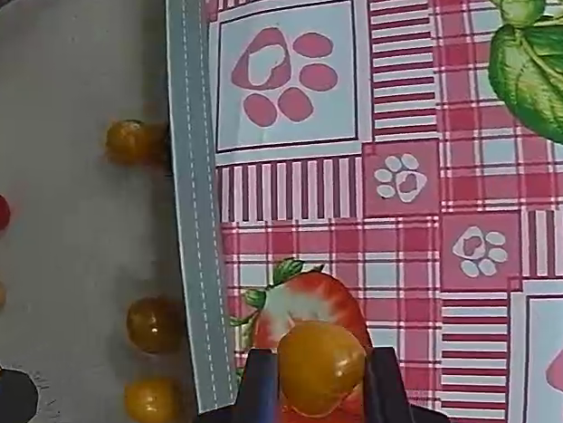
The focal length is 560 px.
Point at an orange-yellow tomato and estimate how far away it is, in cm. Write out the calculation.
Position in the image: (319, 359)
Edge pixels: (285, 335), (347, 395)
Size in the image = √((347 − 285)² + (395 − 335)²) = 86 px
Real size ≈ 1.9 cm
Distance = focal length × real size / size in the image = 560 × 1.9 / 86 = 12.4 cm
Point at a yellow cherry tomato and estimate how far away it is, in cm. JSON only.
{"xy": [152, 322], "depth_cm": 22.3}
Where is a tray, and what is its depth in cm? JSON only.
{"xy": [16, 97], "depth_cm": 28.7}
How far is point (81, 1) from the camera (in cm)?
26.8
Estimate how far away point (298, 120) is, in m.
0.227
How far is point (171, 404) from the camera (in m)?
0.224
